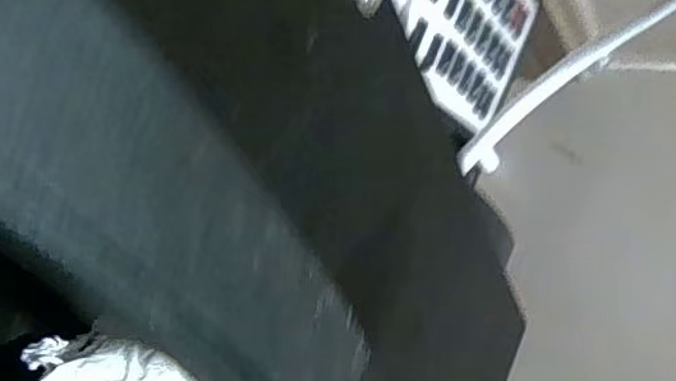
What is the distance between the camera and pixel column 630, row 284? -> About 48.6 cm
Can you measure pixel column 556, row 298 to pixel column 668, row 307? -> About 7.3 cm
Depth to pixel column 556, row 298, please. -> About 51.0 cm
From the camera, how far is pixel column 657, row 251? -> About 48.4 cm
